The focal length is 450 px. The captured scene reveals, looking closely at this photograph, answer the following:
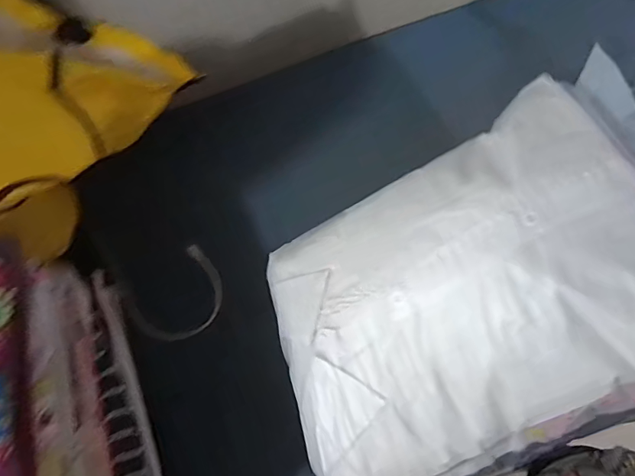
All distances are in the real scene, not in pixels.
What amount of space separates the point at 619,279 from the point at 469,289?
0.091 meters

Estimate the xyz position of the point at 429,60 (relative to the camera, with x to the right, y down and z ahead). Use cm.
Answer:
(19.1, -29.5, 72.6)

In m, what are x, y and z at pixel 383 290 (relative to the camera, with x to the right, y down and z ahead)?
(0.051, 0.040, 0.328)

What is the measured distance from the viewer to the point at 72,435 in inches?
18.51

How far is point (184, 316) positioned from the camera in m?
0.688

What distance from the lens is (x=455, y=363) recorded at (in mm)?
295

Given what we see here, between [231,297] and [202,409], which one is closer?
[202,409]

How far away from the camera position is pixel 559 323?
0.852ft

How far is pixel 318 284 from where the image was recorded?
1.250 ft

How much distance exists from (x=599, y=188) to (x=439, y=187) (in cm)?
11.2

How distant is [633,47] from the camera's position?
0.695 metres

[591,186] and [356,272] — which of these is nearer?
[591,186]

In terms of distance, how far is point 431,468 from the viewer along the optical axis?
323 millimetres

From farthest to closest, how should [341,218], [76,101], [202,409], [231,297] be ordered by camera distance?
[231,297]
[202,409]
[76,101]
[341,218]

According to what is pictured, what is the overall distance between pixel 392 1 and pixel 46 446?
0.678 metres

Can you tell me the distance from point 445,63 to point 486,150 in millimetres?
467

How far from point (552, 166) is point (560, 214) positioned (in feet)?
0.120

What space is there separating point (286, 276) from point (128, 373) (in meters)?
0.290

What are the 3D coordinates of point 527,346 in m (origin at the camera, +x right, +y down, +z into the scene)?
(0.137, 0.071, 0.271)

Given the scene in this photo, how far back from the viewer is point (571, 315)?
0.256 metres

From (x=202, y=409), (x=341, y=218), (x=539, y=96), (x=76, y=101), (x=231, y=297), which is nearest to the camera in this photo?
(x=539, y=96)

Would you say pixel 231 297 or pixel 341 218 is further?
pixel 231 297

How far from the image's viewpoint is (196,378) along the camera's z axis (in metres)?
0.666
